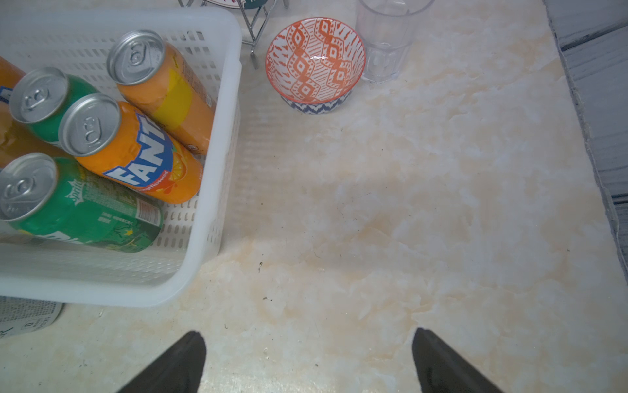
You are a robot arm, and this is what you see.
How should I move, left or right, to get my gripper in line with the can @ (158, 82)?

left

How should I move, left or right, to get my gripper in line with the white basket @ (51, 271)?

left

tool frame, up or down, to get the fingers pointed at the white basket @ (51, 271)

down

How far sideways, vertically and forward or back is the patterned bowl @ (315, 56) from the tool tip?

right 0.4 cm / up 12.3 cm / forward 28.4 cm

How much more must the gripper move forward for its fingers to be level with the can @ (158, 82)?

approximately 14.9 cm

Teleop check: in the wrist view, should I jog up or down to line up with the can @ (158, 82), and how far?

up 9.2 cm

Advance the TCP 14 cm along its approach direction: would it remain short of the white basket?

no

